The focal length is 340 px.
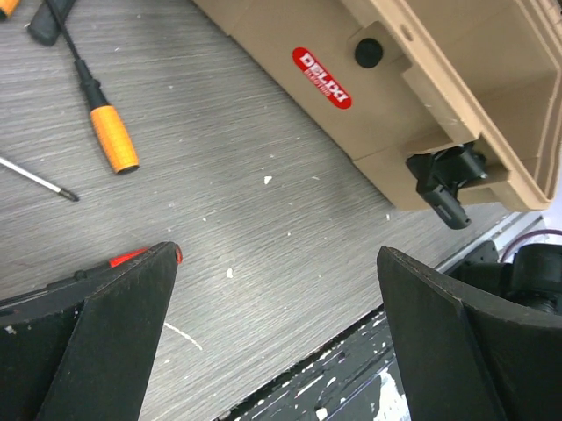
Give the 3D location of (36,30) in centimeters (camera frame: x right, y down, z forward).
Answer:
(-19.0, -14.1, 26.5)

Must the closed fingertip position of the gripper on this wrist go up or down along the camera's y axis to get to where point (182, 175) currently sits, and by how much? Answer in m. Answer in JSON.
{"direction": "up", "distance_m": 0.051}

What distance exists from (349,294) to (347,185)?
13.1 centimetres

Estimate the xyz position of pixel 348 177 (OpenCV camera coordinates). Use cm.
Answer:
(8.3, -4.3, 42.7)

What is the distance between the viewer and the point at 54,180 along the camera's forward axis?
0.875ft

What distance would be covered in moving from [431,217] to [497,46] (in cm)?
23.2

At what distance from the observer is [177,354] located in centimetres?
29.7

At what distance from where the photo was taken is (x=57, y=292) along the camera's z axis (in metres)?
0.090

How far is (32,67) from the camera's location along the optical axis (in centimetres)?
26.9

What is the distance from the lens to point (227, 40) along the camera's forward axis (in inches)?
14.36

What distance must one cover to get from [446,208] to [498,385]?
0.770ft

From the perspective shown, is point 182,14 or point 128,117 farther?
point 182,14

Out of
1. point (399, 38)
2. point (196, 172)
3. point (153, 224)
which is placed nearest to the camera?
point (399, 38)

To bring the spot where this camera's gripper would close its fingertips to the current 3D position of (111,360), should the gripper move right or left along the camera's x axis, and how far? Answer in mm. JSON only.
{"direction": "left", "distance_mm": 44}

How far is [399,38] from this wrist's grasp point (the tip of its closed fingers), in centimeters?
18.5

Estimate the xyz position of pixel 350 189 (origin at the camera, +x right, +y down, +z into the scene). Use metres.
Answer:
(0.086, -0.027, 0.427)

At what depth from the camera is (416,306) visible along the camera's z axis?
10.8 cm

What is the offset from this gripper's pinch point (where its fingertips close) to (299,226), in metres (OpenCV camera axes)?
(0.023, -0.001, 0.231)

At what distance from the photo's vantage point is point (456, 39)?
43.3 centimetres

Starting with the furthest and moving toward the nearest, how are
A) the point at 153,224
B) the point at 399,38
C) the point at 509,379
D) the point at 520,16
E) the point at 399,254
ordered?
the point at 520,16
the point at 153,224
the point at 399,38
the point at 399,254
the point at 509,379

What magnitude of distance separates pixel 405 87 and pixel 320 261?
19.9 centimetres

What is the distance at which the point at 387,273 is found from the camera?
13.6 centimetres

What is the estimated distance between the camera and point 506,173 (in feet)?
0.968

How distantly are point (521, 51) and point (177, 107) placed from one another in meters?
0.406

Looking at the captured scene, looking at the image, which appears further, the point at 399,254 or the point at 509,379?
the point at 399,254

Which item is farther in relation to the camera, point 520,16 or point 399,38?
point 520,16

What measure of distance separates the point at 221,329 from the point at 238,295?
0.114ft
